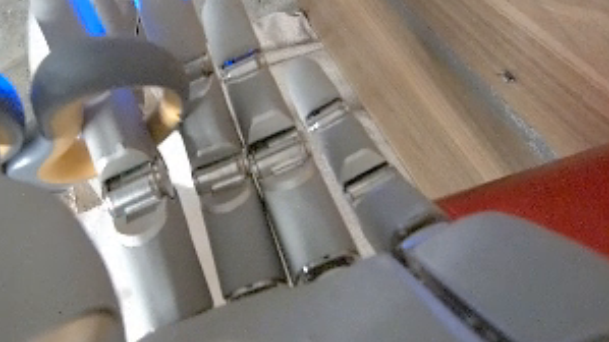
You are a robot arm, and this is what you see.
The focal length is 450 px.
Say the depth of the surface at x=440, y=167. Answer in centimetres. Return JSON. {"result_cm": 56.5}
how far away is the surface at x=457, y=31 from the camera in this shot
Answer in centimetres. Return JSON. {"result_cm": 40.6}
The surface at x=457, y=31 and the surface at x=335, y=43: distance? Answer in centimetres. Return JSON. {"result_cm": 42.0}
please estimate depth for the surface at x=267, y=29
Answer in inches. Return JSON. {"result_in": 36.8}
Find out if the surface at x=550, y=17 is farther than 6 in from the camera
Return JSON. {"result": true}
